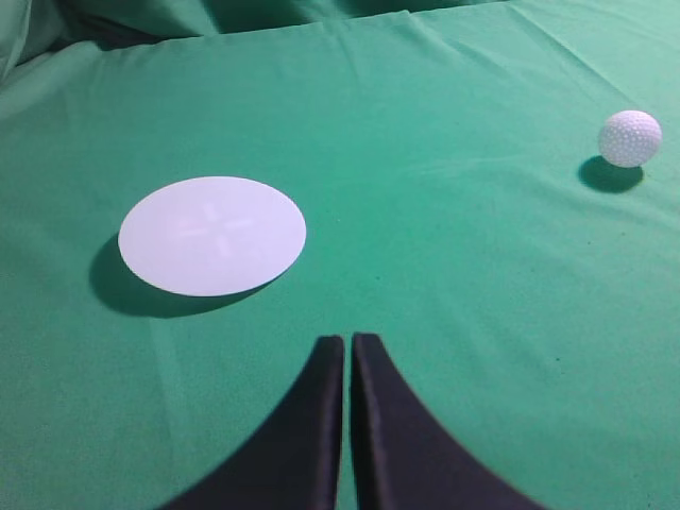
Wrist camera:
Operator: Across and up/down, how far is the ball from where the TCP is pointing (cm)? Just the number. Use signs: + is right and up.
Robot: (19.0, 0.8)
Operator: How far does the hand have to reach forward to get level with the ball (cm)? Just the number.
Robot: 25.6
Operator: The gripper needs to line up with the flat white round plate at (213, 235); what side-to-side move does that take (cm)? Just the number. Use signs: + is right.
Robot: -8.5
